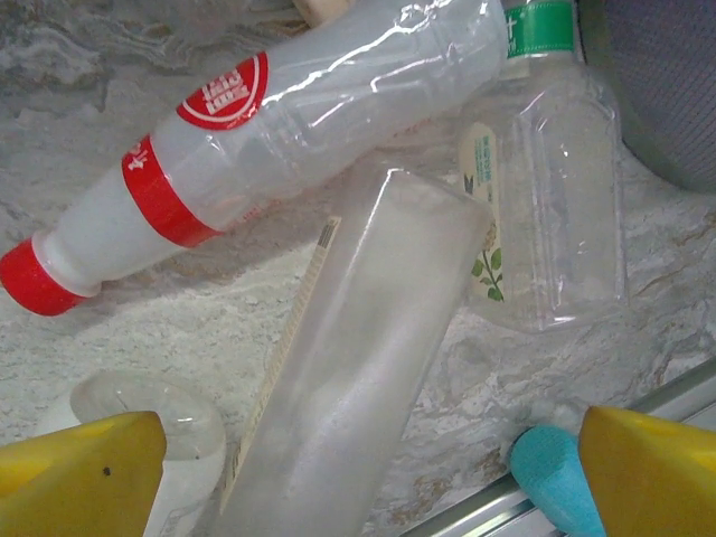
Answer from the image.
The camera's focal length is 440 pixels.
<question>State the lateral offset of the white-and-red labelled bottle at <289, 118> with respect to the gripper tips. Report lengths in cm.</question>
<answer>left by 3 centimetres</answer>
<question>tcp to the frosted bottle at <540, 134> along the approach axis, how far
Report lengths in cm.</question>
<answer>around 11 centimetres</answer>
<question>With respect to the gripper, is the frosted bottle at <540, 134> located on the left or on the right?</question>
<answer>right</answer>
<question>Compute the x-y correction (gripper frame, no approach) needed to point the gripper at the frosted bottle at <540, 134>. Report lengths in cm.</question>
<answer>right by 7 centimetres, up by 5 centimetres</answer>
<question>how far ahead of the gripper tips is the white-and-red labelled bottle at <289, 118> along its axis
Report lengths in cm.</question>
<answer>around 8 centimetres</answer>
